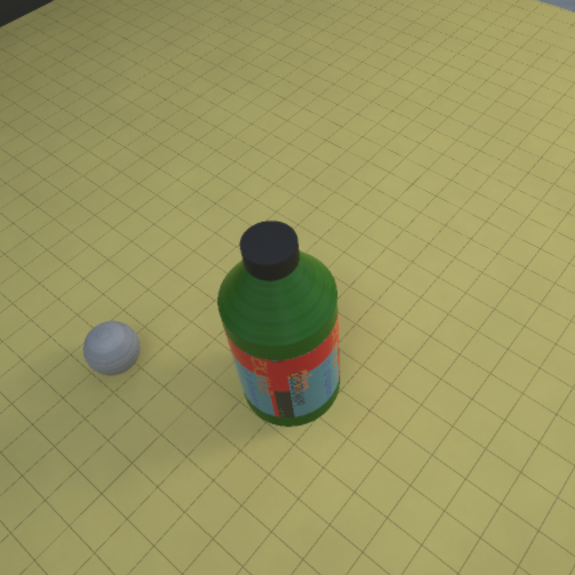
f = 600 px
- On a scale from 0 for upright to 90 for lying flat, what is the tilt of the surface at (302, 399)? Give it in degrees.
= 0
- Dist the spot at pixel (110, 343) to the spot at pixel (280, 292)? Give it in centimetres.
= 15.9
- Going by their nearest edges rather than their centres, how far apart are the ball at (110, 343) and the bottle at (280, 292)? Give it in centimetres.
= 7.4
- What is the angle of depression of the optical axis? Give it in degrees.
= 53
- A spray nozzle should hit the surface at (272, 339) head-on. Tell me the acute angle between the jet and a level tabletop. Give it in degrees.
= 34
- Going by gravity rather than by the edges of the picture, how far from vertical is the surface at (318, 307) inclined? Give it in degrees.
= 35
